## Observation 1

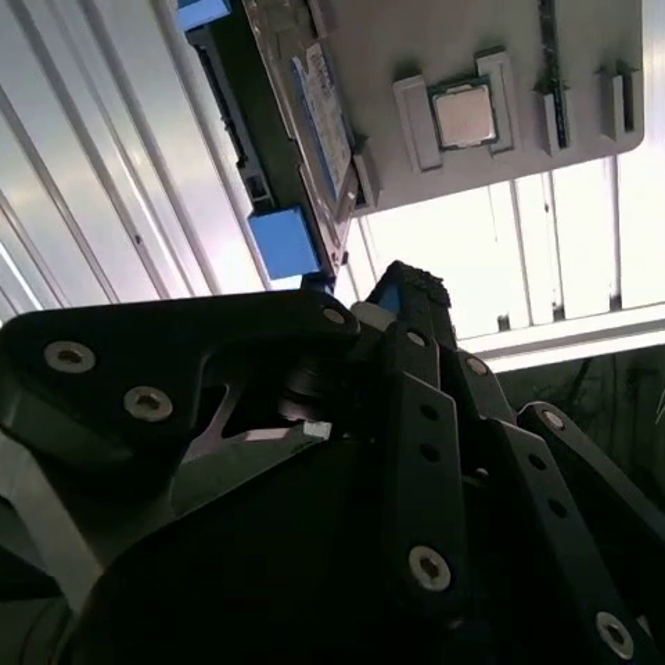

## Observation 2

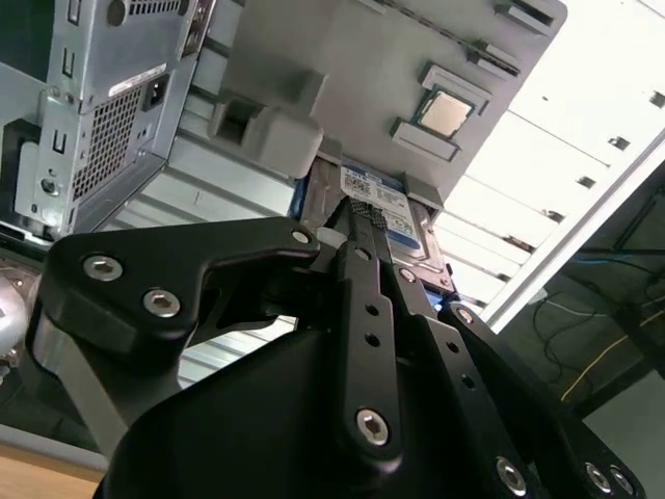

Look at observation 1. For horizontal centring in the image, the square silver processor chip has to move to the left.
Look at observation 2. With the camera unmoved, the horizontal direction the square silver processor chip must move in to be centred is left.
